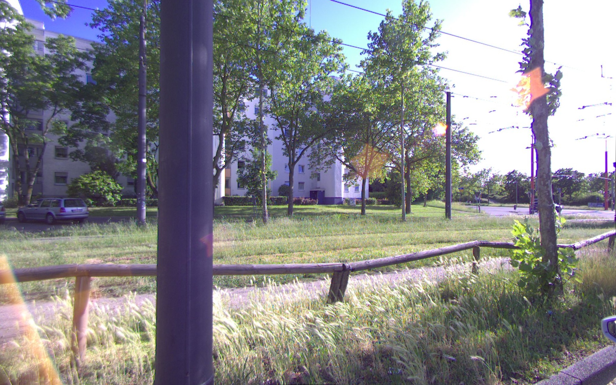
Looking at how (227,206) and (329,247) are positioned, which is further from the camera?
(227,206)

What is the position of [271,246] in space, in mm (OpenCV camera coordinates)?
(-1044, 1330, 8470)

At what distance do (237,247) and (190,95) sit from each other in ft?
21.9

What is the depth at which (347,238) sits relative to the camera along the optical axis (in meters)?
9.72

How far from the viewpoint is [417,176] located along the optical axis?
1623 inches

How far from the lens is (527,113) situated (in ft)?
14.9

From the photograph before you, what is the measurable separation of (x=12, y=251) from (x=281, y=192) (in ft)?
134

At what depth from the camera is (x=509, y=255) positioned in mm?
4628

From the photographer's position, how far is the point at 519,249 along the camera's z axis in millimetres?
4612

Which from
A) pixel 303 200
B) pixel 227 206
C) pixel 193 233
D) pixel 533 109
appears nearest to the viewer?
pixel 533 109

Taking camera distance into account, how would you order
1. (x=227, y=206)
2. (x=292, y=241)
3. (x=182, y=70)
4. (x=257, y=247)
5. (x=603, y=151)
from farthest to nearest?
(x=603, y=151), (x=227, y=206), (x=292, y=241), (x=257, y=247), (x=182, y=70)

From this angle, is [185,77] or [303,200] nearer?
[185,77]

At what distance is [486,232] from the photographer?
1294 centimetres

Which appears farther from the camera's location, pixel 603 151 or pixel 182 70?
pixel 603 151

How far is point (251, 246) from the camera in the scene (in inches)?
338

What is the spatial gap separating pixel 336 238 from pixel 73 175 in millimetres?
37685

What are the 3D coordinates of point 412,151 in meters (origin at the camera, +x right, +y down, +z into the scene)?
(11.06, -4.52, 34.13)

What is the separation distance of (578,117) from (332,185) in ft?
115

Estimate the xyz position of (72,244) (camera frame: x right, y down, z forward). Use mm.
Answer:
(-6518, 1314, 8651)

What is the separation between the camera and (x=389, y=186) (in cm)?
4856

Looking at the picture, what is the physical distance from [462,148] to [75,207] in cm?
3244

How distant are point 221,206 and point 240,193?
876cm

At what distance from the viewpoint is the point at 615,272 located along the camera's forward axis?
17.4 ft
